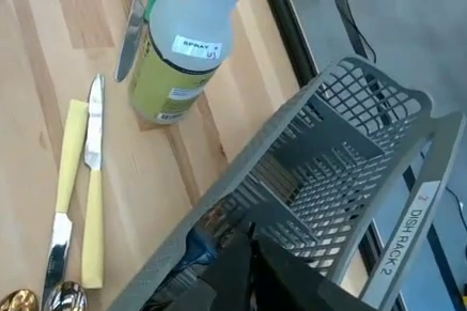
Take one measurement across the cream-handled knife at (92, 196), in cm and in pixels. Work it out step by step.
Physical size ≈ 20.3 cm
Opposite edges: (92, 82), (92, 288)
Apparent size = 288 - 82 = 206 px
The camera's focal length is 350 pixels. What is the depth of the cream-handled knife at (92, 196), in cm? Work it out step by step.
Depth = focal length · physical size / apparent size = 350 · 20.3 / 206 = 34.5 cm
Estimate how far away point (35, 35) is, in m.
0.348
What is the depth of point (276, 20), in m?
0.482
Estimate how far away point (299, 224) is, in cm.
27.9
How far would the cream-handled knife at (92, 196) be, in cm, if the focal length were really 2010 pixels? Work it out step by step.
Depth = focal length · physical size / apparent size = 2010 · 20.3 / 206 = 198.1 cm
